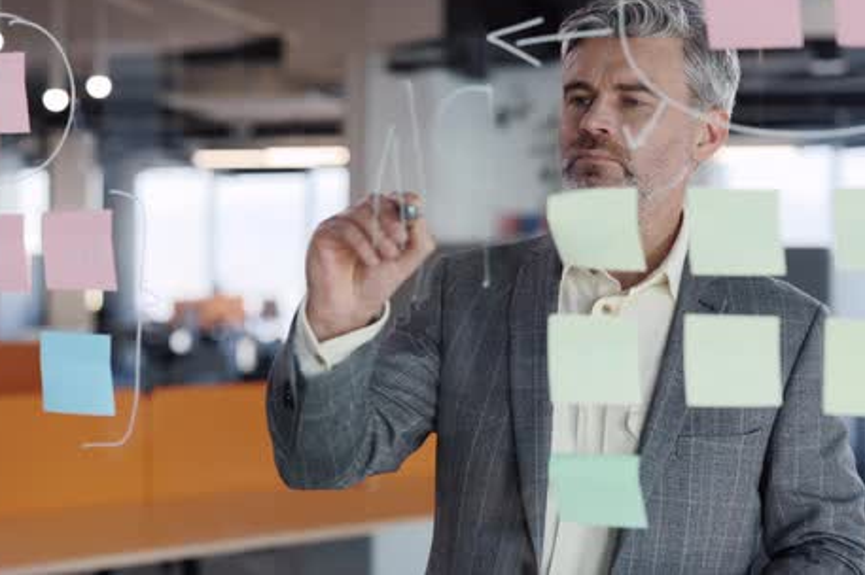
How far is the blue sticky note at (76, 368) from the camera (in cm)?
159.9
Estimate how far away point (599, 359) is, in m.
1.355
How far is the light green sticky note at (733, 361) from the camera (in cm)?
134.4
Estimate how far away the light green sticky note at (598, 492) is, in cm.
136.6
